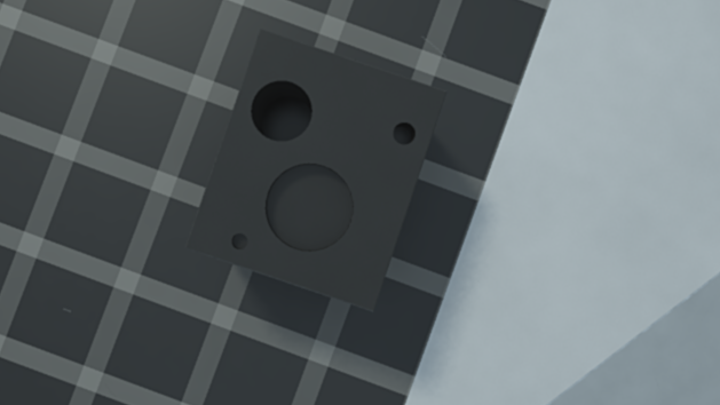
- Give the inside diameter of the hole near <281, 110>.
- 2.5 cm
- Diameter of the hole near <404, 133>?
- 0.9 cm
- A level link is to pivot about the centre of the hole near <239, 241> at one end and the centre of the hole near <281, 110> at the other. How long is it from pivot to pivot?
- 5.6 cm
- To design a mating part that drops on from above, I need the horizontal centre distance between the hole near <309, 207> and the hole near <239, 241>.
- 3.2 cm
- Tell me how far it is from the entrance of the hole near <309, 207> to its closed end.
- 0.7 cm
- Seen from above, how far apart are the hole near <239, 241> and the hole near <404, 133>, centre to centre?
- 8.1 cm
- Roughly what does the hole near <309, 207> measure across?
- 3.6 cm
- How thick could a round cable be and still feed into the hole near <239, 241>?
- 0.7 cm
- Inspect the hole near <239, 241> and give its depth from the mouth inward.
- 0.4 cm
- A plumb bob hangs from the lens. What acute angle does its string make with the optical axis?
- 3°
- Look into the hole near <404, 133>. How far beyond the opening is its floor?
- 1.4 cm
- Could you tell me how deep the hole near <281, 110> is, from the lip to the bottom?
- 4.1 cm
